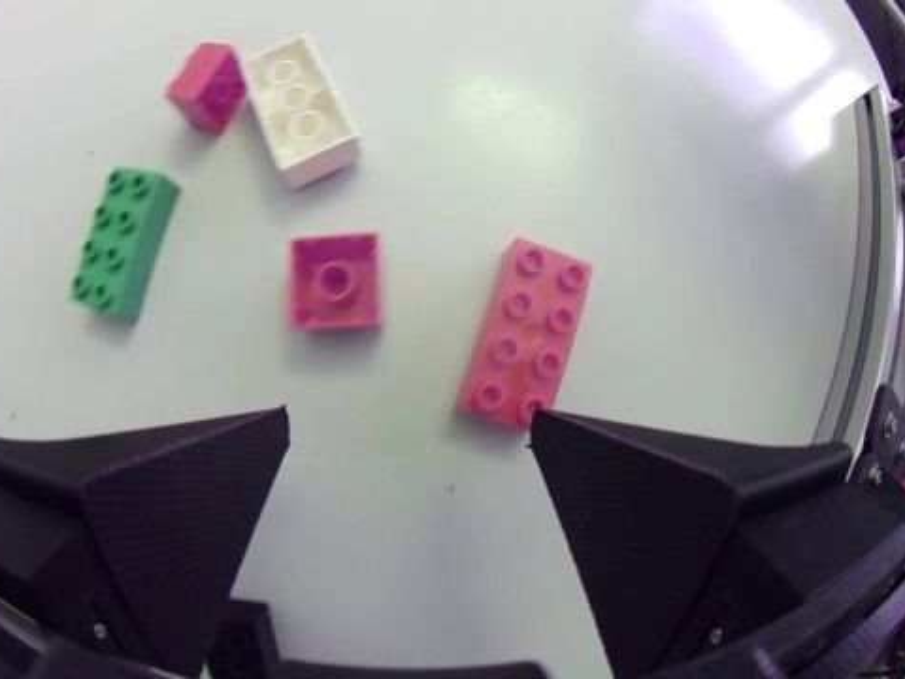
Listing the green brick located at (123, 240) and the large red brick located at (523, 331) by position from left to right, someone accidentally reversed the order. Which ended up first, the large red brick located at (523, 331) or the green brick located at (123, 240)?

The large red brick

For someone standing opposite the camera and facing it, is the green brick located at (123, 240) to their right or left of the small red square brick located at (332, 283)?

Right

If x runs from the photo's left edge rightward, is the large red brick located at (523, 331)'s x minus the small red square brick located at (332, 283)'s x positive?

Yes

Would the test x > width / 2 evaluate to true for the white brick located at (300, 110)?

No

Where, right or left, would the white brick located at (300, 110) be in a left-right mirrored copy of the picture?

Right

In a Cartesian frame with y pointing up over the image, would subtracting the y of the small red square brick located at (332, 283) from the y of the white brick located at (300, 110) give a positive or negative number?

Positive

